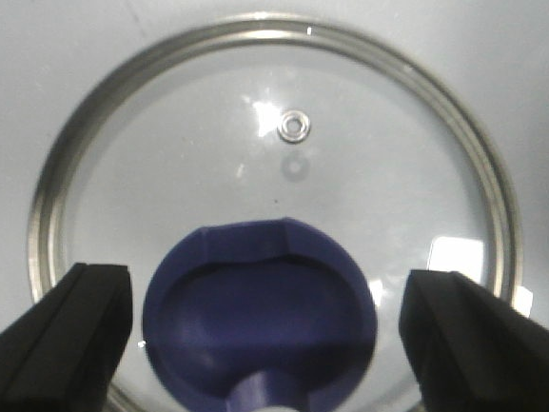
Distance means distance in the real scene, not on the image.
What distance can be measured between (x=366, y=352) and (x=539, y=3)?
130 millimetres

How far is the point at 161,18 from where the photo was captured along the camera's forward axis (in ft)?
0.539

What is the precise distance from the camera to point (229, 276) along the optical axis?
5.11 inches

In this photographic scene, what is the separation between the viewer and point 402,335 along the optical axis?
106mm

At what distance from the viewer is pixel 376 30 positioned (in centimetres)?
16.2

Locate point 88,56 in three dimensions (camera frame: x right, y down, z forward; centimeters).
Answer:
(-6.8, -5.4, 16.8)

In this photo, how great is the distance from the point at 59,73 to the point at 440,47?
0.449 feet

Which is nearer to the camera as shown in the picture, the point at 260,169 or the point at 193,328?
the point at 193,328

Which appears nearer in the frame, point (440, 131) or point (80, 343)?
point (80, 343)

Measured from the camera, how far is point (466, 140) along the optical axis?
0.164 meters

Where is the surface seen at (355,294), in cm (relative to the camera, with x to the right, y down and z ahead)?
(2.1, 2.3, 12.5)

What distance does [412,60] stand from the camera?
162mm

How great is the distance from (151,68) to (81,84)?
2.7 centimetres

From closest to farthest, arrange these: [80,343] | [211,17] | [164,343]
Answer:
[80,343]
[164,343]
[211,17]

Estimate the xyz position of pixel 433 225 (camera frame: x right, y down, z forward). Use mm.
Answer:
(59, 7, 177)

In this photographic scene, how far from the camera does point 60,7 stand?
165mm

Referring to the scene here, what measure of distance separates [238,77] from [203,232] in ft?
0.232

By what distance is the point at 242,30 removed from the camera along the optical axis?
0.164 m

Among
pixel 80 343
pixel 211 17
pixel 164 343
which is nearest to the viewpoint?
pixel 80 343

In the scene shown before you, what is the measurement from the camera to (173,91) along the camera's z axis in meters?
0.170

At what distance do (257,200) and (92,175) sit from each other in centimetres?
6.4

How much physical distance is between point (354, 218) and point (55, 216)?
114 mm
